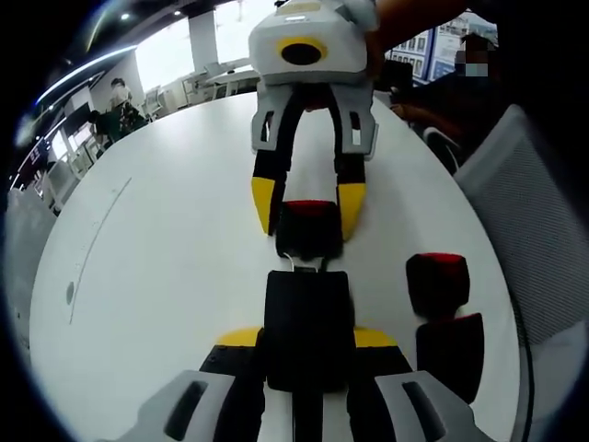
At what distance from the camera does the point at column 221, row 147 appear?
27.4 cm
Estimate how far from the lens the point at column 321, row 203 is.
15.1 cm
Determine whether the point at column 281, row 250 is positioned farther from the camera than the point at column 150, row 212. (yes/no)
No
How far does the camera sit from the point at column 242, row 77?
132.7 cm
